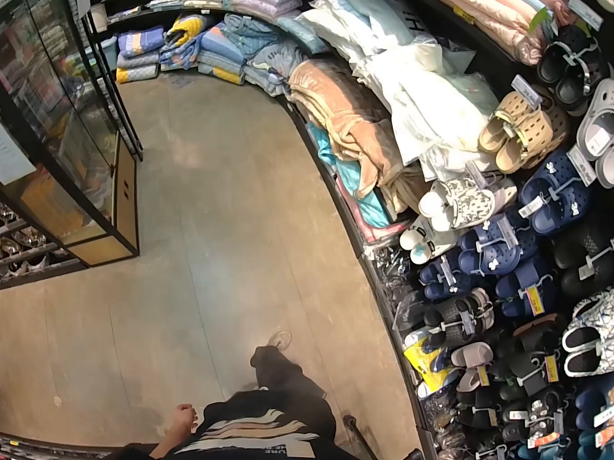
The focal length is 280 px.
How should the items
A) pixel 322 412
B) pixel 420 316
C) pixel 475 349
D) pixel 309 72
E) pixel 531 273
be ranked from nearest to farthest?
pixel 322 412, pixel 531 273, pixel 475 349, pixel 420 316, pixel 309 72

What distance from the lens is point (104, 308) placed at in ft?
4.495

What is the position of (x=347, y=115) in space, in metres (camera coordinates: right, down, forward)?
(0.241, -0.656, 1.507)

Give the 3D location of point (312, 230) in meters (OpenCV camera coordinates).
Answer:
(0.035, 0.006, 1.833)

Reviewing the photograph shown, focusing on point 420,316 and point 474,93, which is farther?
point 420,316

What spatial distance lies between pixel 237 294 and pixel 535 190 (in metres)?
1.566

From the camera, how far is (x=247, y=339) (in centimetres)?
151.0

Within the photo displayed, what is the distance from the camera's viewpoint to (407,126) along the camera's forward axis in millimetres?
922

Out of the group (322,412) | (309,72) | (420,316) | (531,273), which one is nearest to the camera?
(322,412)

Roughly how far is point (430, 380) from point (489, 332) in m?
0.460

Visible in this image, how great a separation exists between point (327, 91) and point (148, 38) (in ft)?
7.063

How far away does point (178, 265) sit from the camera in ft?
5.258

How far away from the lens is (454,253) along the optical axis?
1235mm

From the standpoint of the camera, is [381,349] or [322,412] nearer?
[322,412]

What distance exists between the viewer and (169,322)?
1.431 meters

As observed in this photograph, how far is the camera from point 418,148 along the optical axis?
36.74 inches

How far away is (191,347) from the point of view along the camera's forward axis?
4.603 feet

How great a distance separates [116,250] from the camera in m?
1.371

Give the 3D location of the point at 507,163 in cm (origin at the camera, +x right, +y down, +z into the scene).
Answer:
(67.3, -21.3, 73.2)

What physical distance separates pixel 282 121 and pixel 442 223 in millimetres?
1676

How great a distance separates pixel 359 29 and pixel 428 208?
0.866 metres

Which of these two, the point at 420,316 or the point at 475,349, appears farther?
the point at 420,316

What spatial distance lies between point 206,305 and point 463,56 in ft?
6.183
